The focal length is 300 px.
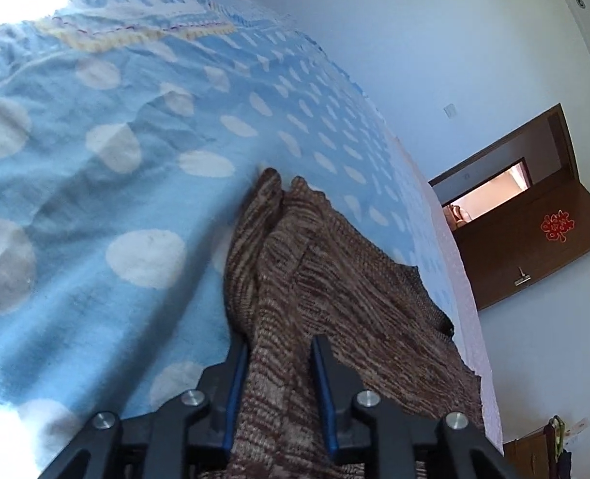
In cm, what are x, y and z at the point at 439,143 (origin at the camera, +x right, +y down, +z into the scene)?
(112.5, -76.4, 203.6)

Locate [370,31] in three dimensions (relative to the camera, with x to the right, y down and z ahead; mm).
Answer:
(523, -1411, 1591)

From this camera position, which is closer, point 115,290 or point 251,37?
point 115,290

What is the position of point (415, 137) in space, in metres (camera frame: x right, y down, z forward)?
(0.914, -0.792, 2.035)

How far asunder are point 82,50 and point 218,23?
237 millimetres

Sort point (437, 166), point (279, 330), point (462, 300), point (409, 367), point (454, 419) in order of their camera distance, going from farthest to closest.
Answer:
point (437, 166) > point (462, 300) > point (409, 367) > point (279, 330) > point (454, 419)

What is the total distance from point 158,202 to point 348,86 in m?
0.914

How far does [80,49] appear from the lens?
106 mm

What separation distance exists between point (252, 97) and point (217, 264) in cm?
17.6

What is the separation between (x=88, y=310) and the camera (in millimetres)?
69

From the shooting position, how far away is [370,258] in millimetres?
225

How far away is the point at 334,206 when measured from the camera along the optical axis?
0.243 metres

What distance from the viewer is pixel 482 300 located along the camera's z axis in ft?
6.844

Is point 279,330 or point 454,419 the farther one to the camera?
point 279,330

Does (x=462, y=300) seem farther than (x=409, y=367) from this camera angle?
Yes

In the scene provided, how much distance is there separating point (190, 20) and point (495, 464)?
376mm

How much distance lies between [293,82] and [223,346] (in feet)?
1.186

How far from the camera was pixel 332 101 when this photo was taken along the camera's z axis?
0.487 meters

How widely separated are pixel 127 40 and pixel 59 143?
116mm

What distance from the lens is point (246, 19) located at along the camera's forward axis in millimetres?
396

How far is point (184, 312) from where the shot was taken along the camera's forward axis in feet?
0.317

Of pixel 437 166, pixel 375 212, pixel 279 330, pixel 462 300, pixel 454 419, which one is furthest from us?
pixel 437 166

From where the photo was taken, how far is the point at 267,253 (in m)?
0.136
